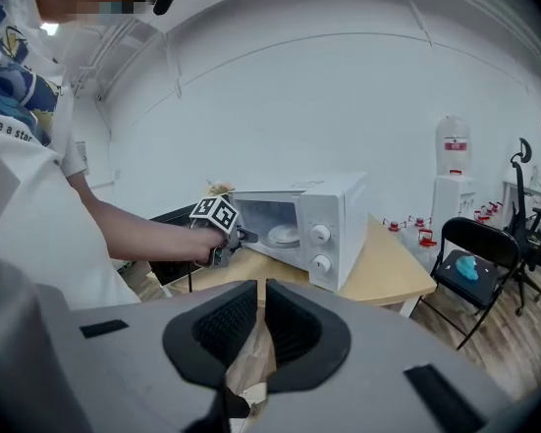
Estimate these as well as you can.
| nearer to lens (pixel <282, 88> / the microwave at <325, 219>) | The microwave at <325, 219>. |
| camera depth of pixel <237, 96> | 1012 millimeters. |
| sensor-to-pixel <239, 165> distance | 1192 millimeters. |
